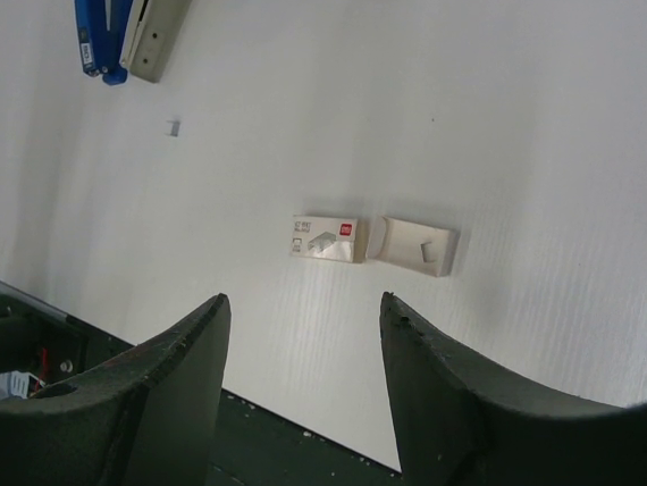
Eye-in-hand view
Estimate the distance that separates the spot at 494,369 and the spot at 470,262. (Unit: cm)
20.2
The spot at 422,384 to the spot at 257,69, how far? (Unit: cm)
33.8
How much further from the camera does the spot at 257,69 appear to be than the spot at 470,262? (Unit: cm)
9.2
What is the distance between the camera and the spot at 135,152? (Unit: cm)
44.9
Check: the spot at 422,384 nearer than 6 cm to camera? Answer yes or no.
No.
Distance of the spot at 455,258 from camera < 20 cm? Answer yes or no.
No.
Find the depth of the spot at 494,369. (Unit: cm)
8.8
